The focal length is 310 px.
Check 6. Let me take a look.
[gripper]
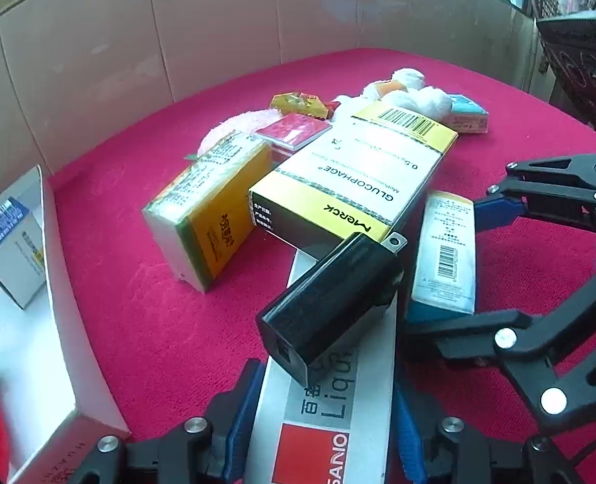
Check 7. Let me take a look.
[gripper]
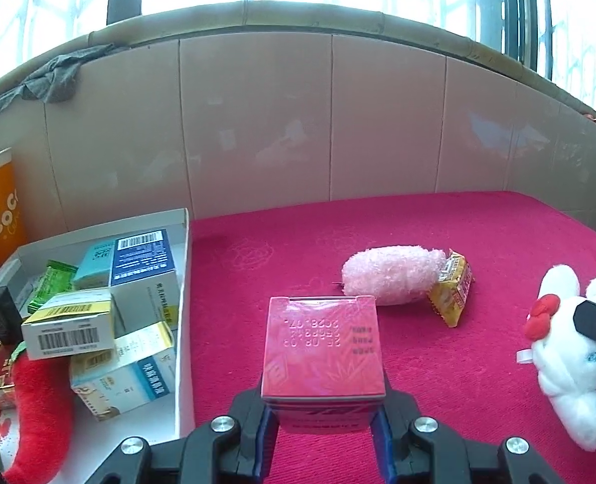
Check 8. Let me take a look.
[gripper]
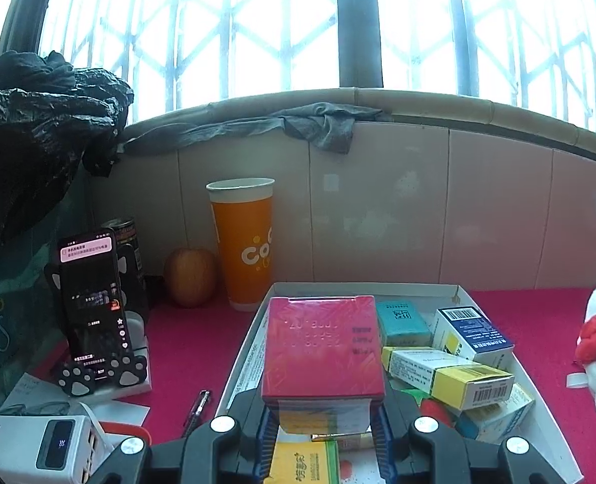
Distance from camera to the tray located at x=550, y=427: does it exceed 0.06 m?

yes

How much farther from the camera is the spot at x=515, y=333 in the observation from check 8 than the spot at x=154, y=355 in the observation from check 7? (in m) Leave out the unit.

0.166

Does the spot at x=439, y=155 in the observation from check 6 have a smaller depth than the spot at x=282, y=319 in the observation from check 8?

no

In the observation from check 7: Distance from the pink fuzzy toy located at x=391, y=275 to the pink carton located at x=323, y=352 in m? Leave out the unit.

0.136

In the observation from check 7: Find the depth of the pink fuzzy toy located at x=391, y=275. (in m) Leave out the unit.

0.202

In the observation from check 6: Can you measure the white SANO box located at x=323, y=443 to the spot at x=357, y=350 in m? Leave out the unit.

0.034

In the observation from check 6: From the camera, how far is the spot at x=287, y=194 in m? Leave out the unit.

0.121

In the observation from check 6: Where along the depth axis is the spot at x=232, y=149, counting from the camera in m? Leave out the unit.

0.154

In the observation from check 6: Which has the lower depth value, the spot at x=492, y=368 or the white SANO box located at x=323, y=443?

white SANO box located at x=323, y=443

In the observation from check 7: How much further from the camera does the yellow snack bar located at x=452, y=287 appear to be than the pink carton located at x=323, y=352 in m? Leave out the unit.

0.127

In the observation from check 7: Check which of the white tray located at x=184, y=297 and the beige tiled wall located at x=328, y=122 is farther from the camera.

beige tiled wall

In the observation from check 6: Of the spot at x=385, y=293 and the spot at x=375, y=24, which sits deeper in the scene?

spot at x=375, y=24

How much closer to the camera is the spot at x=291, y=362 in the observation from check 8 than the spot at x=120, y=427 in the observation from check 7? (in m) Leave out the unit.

0.059

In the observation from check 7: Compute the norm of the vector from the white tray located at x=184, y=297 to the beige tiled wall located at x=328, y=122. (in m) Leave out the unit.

0.315

